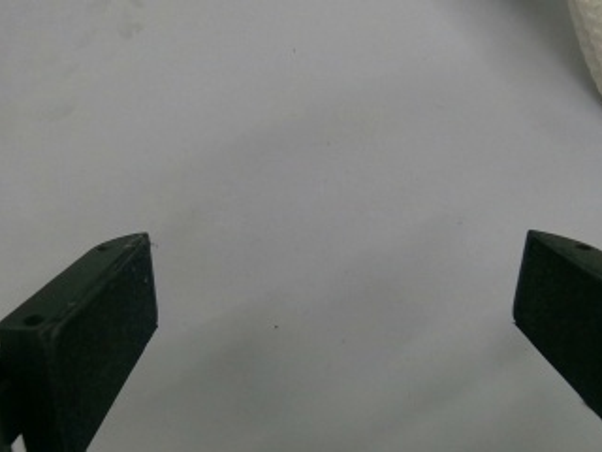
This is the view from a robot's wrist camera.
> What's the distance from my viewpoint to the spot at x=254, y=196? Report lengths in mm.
152 millimeters.
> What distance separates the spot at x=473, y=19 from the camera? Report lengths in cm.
About 18.6 centimeters.
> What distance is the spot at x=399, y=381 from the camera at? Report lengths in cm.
That's 12.1 centimeters.
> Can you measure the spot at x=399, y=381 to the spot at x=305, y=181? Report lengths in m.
Approximately 0.076 meters.
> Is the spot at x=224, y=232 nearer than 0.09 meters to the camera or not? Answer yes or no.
no
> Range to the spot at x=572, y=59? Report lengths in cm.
Roughly 17.2 centimeters from the viewpoint.
